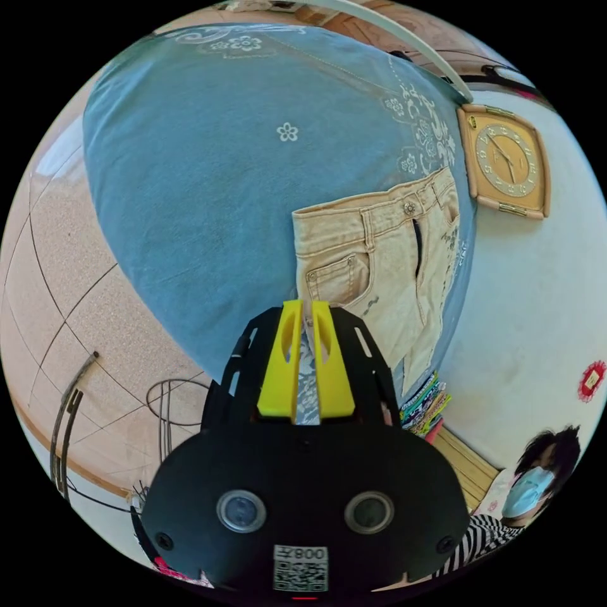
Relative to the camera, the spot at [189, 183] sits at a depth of 0.101m.
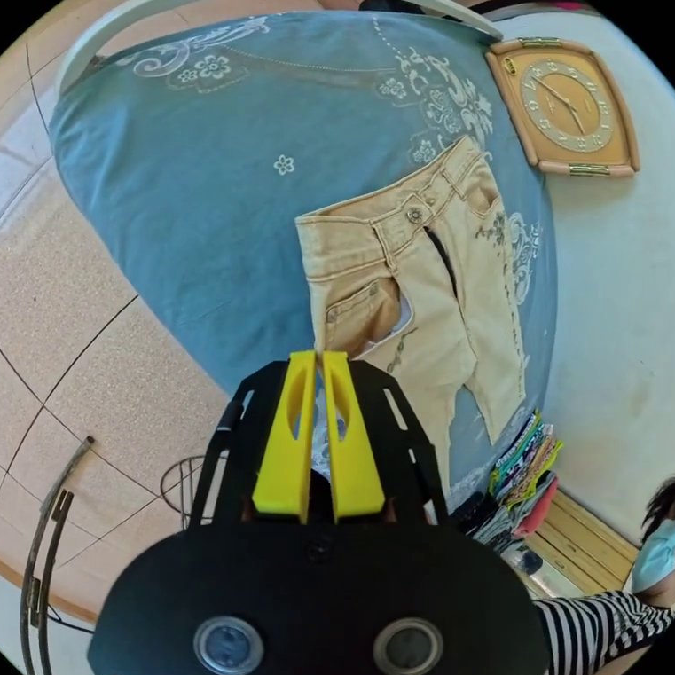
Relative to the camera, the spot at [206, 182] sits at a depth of 0.191m.
